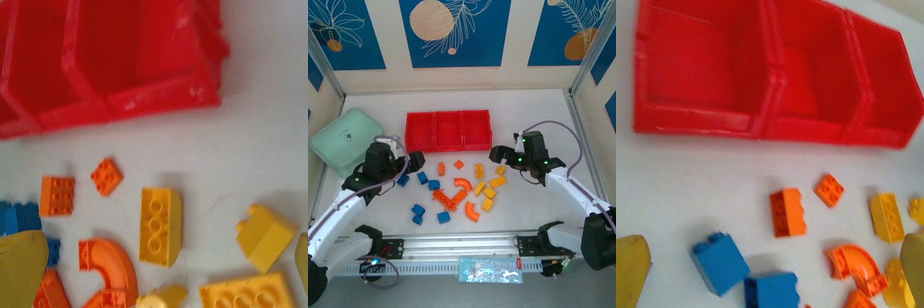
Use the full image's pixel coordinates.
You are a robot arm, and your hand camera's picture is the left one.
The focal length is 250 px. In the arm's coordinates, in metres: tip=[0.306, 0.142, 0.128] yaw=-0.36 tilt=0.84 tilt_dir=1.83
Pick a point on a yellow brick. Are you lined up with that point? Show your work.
Yellow brick: pixel (161, 226)
Going straight down, the gripper lands at: (247, 224)
Error right in the picture ≈ -0.072 m
Error up in the picture ≈ -0.005 m
Picture right, in the arm's axes = (cos(yaw), sin(yaw)) = (cos(-0.36), sin(-0.36)) = (0.936, -0.352)
Picture up, in the arm's axes = (-sin(yaw), cos(yaw)) = (0.352, 0.936)
Move = error right × picture right + error up × picture up = -0.072 × (0.936, -0.352) + (-0.005) × (0.352, 0.936) = (-0.069, 0.021) m
Target = tip + move = (0.306, 0.142) + (-0.069, 0.021) = (0.237, 0.163) m
Distance to move = √((-0.069)² + 0.021²) = 0.072 m
Lined up (within 0.02 m)? 0.072 ≥ 0.02, so no
